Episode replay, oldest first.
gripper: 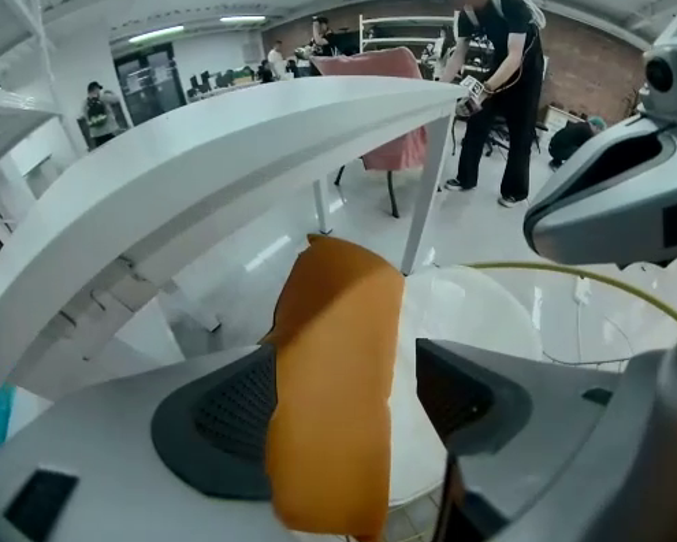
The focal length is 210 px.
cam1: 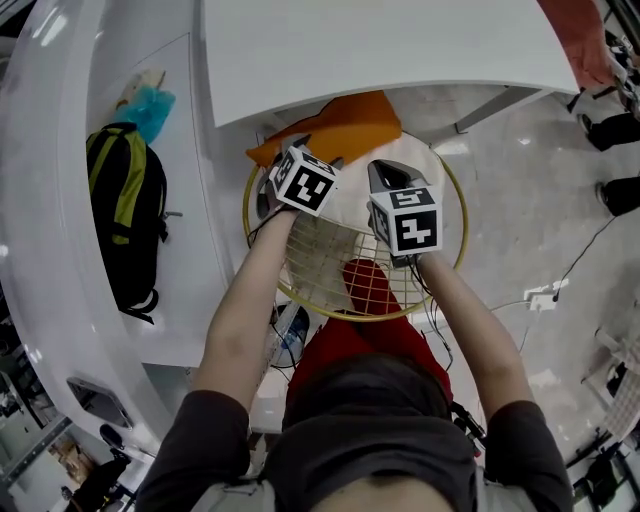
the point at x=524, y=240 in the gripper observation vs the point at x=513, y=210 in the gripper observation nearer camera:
the point at x=524, y=240 in the gripper observation
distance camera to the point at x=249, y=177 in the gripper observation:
122 millimeters
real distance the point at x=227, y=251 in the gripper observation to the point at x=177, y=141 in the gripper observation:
1135 millimeters
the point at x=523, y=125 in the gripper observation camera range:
797 millimeters
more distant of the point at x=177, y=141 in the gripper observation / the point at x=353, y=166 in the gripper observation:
the point at x=353, y=166 in the gripper observation
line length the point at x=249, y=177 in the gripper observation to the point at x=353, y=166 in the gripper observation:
1704 millimeters
